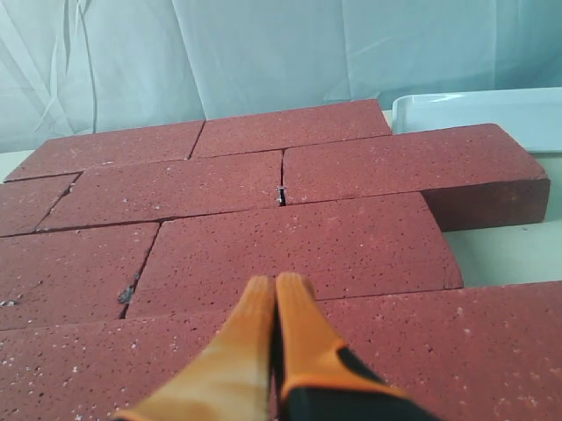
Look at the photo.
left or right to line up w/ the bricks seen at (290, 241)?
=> Right.
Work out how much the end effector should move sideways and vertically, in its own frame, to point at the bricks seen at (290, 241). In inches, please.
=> 0.5 in right, then 3.5 in down.
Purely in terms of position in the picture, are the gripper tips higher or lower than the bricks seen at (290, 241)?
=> Lower.
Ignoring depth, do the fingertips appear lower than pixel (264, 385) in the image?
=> No.
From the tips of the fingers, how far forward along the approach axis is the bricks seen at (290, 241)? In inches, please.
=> 8.6 in.
